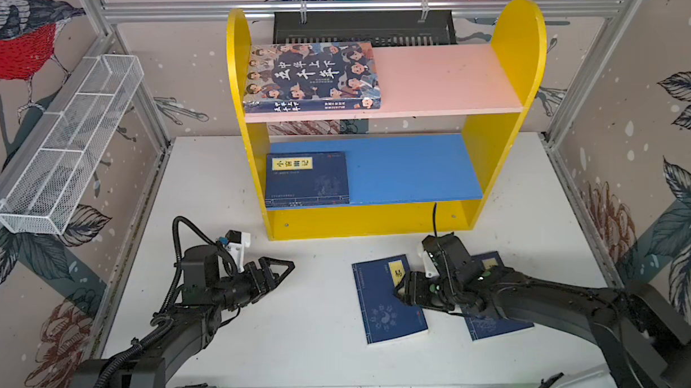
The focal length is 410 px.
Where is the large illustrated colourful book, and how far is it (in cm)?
(283, 76), 73.1 cm
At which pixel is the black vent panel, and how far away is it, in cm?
(436, 27), 92.9 cm
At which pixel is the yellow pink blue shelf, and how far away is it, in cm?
(399, 184), 92.3 cm
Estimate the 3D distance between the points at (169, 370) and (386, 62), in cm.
63.2
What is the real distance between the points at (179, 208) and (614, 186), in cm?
108.7
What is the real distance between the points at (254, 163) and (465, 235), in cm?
55.7
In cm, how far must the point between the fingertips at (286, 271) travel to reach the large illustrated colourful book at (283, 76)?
40.3
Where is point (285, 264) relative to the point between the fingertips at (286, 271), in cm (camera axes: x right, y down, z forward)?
0.1, -2.4, -3.8
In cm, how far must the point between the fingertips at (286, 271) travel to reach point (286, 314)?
10.0
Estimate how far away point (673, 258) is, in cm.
81.4
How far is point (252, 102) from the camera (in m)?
0.69
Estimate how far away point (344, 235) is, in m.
1.03
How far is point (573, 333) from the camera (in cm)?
52.6
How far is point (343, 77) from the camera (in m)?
0.73
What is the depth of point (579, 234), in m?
1.02
